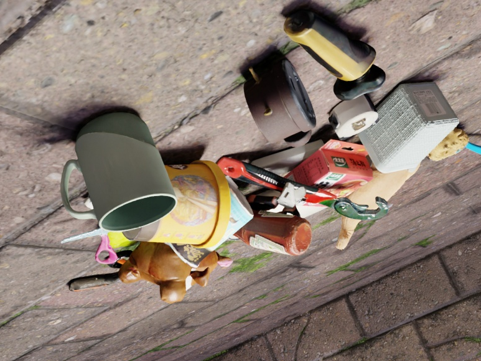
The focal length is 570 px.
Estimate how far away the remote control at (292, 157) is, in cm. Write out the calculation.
Edges: (252, 164), (323, 141)
Physical span across the line of sight ~ 11.4 cm
Apparent span = sqrt((323 - 252)**2 + (164 - 141)**2) = 75 px
Depth = focal length * physical span / apparent span = 570 * 11.4 / 75 = 86.6 cm
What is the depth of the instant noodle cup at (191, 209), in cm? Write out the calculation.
Edges: (123, 232), (224, 232)
Physical span across the line of sight ~ 13.2 cm
Apparent span = 224 - 123 = 101 px
Depth = focal length * physical span / apparent span = 570 * 13.2 / 101 = 74.5 cm
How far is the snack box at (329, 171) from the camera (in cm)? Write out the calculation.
Edges: (288, 173), (372, 173)
Physical span across the line of sight ~ 13.2 cm
Apparent span = 372 - 288 = 84 px
Depth = focal length * physical span / apparent span = 570 * 13.2 / 84 = 89.6 cm
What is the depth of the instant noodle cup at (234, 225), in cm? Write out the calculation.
Edges: (242, 194), (183, 261)
Physical span across the line of sight ~ 13.6 cm
Apparent span = sqrt((242 - 183)**2 + (261 - 194)**2) = 89 px
Depth = focal length * physical span / apparent span = 570 * 13.6 / 89 = 87.1 cm
